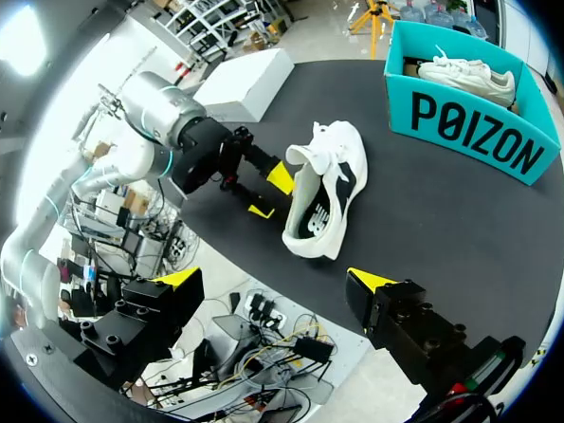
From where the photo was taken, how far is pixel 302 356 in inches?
33.80

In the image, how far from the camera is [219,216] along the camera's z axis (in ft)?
1.76

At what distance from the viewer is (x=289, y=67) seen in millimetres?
586

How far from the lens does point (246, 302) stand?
3.650 feet

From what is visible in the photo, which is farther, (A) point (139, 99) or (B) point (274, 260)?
(B) point (274, 260)

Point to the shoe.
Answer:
(325, 192)

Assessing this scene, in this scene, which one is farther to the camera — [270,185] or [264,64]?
[264,64]

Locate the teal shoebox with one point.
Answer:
[473,134]

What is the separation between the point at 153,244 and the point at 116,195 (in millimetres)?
1520

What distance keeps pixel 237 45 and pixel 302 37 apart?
1632mm

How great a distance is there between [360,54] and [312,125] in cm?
183.9

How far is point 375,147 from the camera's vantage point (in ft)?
1.26

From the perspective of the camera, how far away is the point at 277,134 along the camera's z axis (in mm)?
529

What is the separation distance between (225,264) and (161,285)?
145.1 cm

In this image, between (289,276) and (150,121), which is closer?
(150,121)

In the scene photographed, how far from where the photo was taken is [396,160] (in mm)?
355

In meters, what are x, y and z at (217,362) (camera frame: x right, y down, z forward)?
(-0.347, 0.852, 0.844)

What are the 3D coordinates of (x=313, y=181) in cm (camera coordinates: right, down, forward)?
(5.5, -5.2, 34.7)

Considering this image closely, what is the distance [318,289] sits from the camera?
14.19 inches
